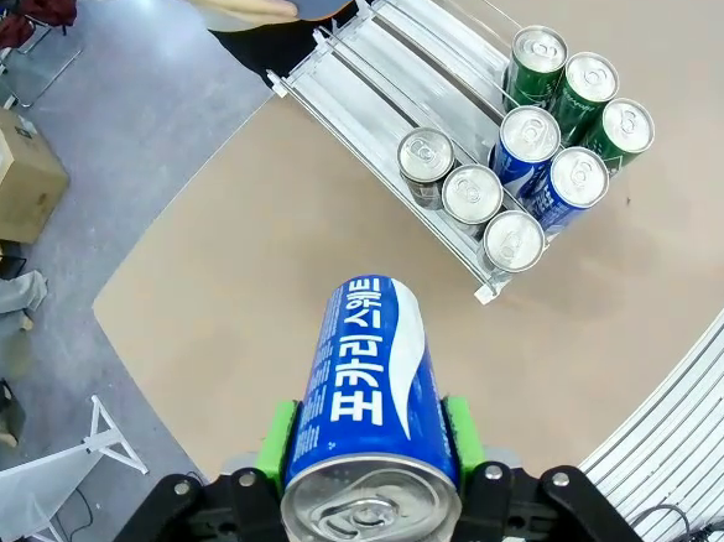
[request] Compute the depth of the point at column 444, row 322 in camera coordinates. Report lengths in inches.
[reply] The camera is 19.2 inches from the point at column 444, row 322.
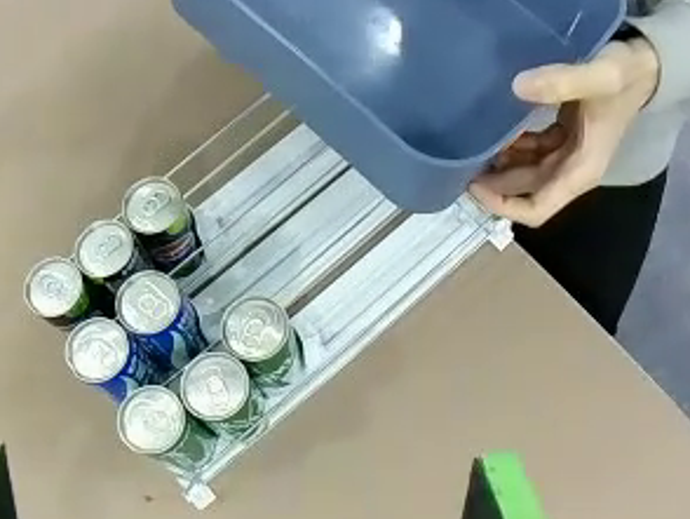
[request] Compute the depth of the point at column 320, row 496 in camera coordinates. Report lengths in inches.
[reply] The camera is 28.3 inches from the point at column 320, row 496.
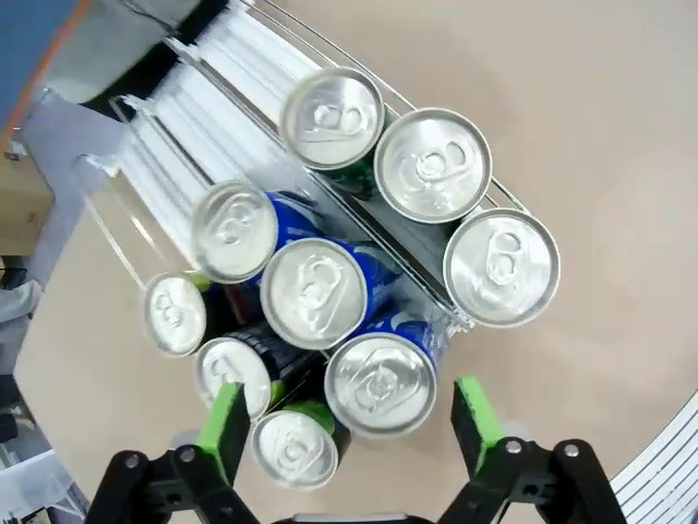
[request] Compute the depth of the point at column 385, row 56 in camera coordinates. Report lengths in inches.
[reply] The camera is 12.1 inches from the point at column 385, row 56.
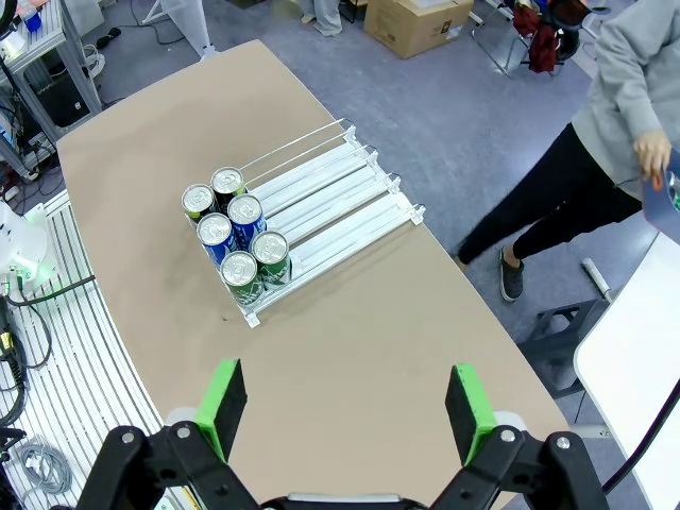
[request] Compute the depth of the point at column 627, row 378 in camera coordinates. Report lengths in inches.
[reply] The camera is 25.6 inches from the point at column 627, row 378.
